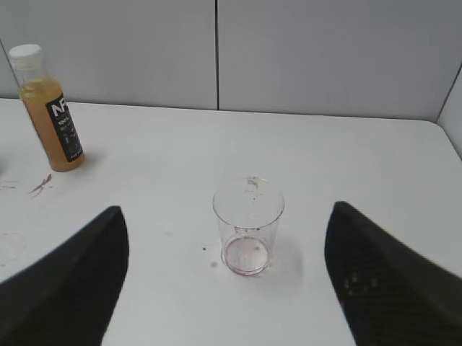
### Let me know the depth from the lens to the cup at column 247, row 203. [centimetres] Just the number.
40.3

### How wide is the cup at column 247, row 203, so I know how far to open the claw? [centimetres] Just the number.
5.9

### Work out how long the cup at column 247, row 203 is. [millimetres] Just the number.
103

